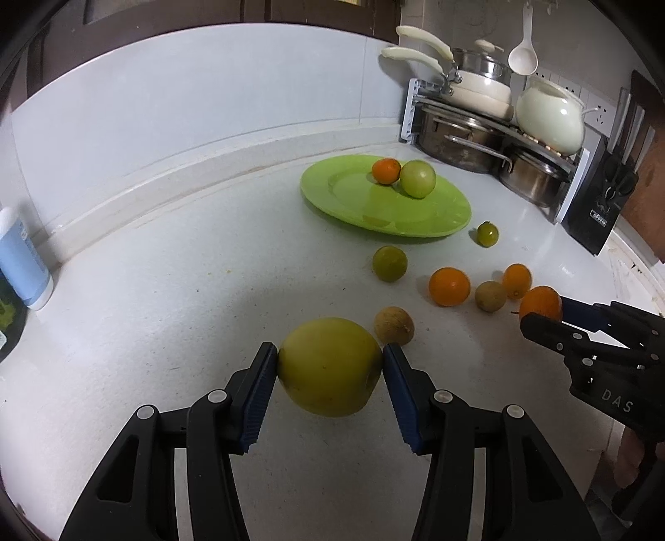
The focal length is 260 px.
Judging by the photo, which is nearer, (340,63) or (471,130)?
(340,63)

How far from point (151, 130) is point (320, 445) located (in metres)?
0.387

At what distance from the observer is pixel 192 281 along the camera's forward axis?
0.203 meters

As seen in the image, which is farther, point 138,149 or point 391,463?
point 138,149

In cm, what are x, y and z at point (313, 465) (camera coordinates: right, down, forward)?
(-0.9, 10.0, 11.5)

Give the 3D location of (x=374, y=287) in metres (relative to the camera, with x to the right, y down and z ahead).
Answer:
(0.036, 0.004, 0.209)

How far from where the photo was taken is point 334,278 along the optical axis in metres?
0.213

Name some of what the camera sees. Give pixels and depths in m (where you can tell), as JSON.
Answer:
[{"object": "black knife block", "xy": [597, 202]}, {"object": "large yellow-green fruit", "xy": [328, 366], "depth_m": 0.098}]

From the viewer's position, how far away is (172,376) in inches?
5.61

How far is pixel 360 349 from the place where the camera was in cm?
10.3

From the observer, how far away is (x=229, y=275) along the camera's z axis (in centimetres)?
21.1

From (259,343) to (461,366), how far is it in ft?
0.475

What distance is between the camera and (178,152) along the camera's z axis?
0.279 meters

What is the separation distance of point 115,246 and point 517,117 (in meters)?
0.696

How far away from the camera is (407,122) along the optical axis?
0.480m

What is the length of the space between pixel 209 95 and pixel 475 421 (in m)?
0.413

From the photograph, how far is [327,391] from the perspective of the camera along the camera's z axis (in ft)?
0.315

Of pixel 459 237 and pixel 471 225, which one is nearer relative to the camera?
pixel 459 237
